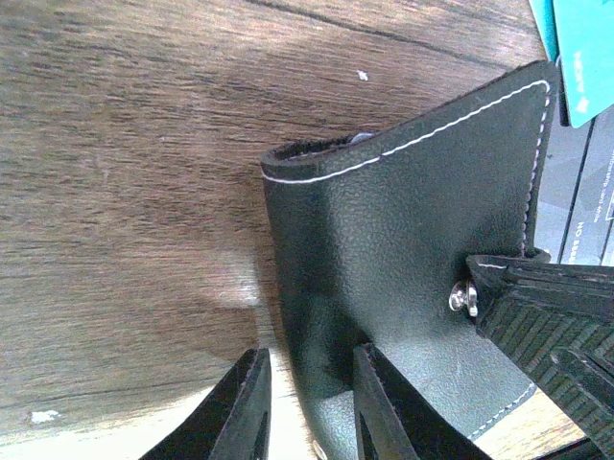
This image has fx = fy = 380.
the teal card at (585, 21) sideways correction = 7.4 centimeters to the right
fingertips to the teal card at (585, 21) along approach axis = 4.4 centimeters
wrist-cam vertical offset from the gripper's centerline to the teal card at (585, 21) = 8.1 centimeters up
